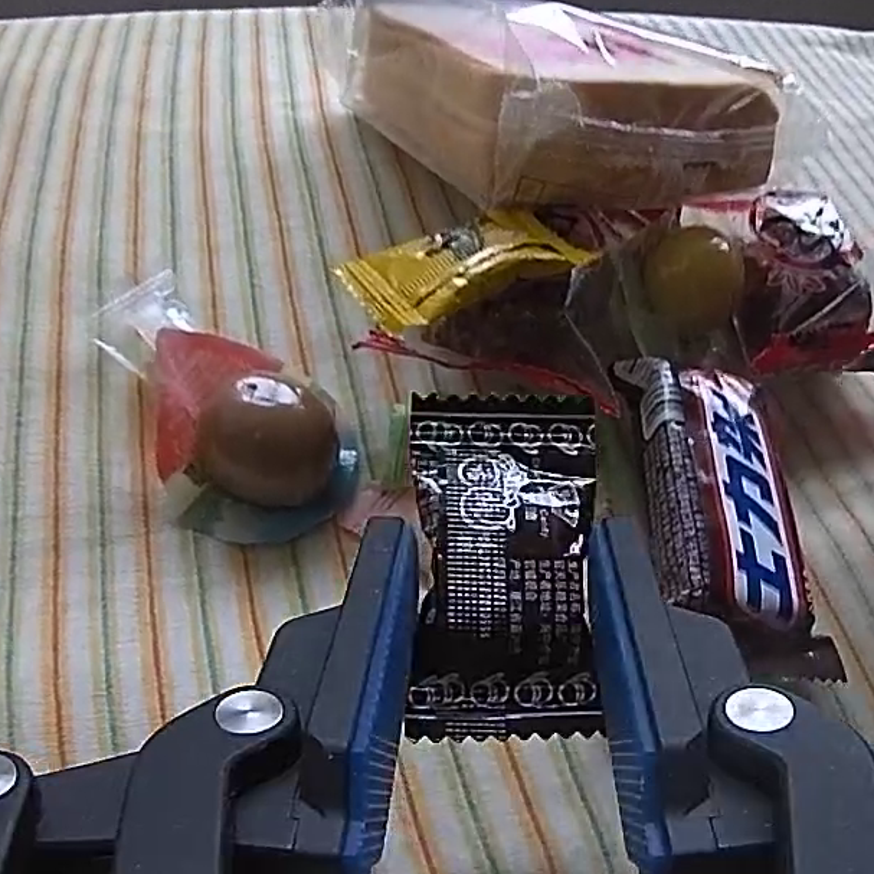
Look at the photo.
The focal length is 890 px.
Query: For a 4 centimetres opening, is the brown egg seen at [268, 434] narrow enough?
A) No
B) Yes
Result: B
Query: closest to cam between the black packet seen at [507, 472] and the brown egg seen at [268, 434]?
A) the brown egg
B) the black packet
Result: B
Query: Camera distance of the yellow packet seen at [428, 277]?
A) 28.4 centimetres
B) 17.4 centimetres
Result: B
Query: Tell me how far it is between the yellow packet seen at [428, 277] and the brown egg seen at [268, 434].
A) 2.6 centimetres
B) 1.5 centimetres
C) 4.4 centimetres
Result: C
